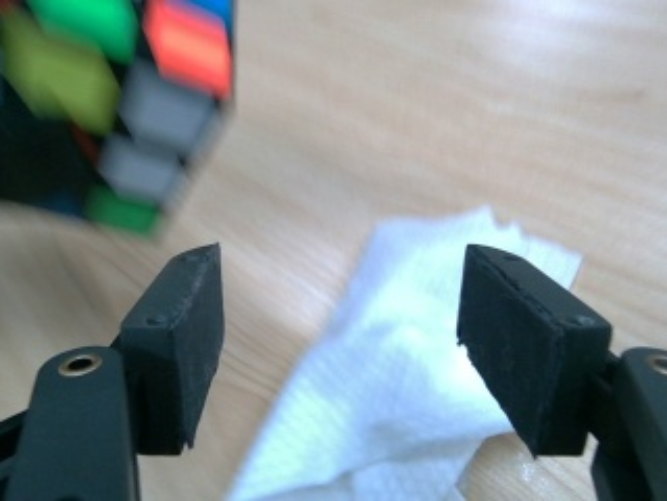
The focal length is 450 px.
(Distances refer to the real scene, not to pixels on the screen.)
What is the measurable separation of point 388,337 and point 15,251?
195mm

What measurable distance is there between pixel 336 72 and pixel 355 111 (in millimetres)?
42

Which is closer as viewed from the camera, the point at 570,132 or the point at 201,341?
the point at 201,341

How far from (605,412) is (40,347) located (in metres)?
0.200

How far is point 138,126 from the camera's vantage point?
85 millimetres

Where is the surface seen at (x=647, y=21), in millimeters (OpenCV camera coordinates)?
(166, -121, 249)

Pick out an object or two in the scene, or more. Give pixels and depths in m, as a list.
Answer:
- cube (71, 94): 0.077 m
- crumpled white wipe (397, 366): 0.156 m

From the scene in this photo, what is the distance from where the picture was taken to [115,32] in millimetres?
73

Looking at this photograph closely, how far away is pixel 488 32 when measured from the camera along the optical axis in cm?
26.9

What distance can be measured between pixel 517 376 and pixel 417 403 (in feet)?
0.230

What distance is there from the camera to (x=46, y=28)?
0.229 feet

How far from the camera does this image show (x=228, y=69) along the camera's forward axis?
0.085 meters

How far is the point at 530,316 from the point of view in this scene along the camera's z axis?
7.8 centimetres

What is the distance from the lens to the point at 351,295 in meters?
0.176

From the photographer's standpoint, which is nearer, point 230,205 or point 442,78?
point 230,205

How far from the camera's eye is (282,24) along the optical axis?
31.7 cm

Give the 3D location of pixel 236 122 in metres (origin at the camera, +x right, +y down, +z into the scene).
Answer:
(-0.056, -0.073, 0.256)

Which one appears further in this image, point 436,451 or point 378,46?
point 378,46
